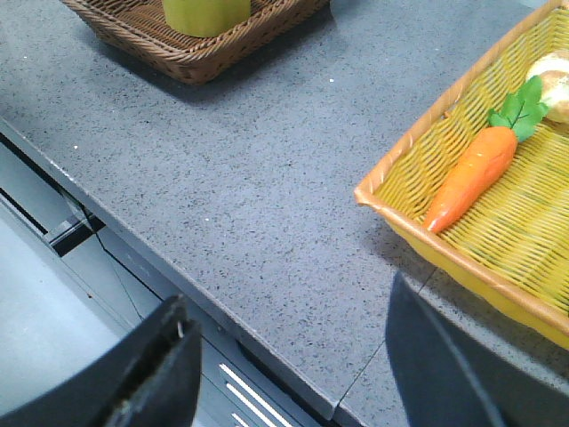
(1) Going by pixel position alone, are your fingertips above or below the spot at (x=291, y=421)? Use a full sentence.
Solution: In the picture, the fingertips are above the spot at (x=291, y=421).
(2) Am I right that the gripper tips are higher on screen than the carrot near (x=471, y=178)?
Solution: No.
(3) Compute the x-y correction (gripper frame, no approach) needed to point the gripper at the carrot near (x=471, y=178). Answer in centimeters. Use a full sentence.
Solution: In the gripper frame, pointing the fingers straight at the carrot near (x=471, y=178) calls for a shift of 15.6 centimetres to the right and 4.0 centimetres down.
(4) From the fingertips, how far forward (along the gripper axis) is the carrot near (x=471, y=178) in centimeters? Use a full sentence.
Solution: Along the tool axis, the carrot near (x=471, y=178) sits beyond the tool tip by 26.0 centimetres.
